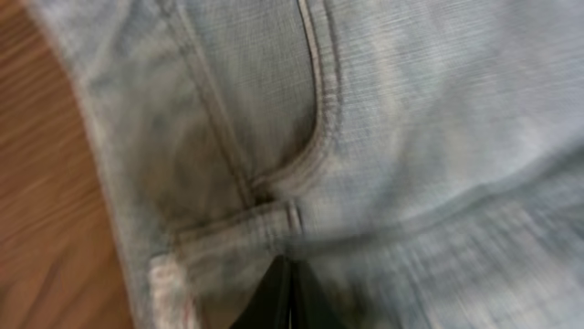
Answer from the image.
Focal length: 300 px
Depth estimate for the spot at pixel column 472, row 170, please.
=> 133 millimeters.
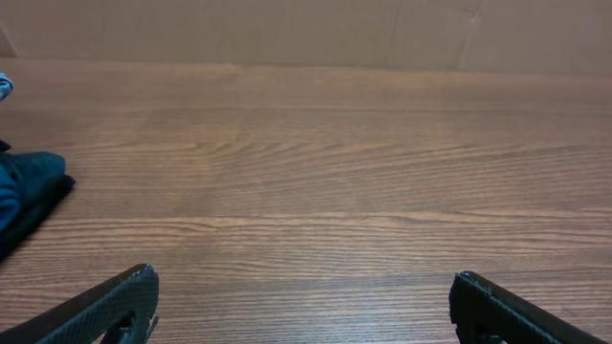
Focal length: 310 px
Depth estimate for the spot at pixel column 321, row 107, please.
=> 475 millimeters.
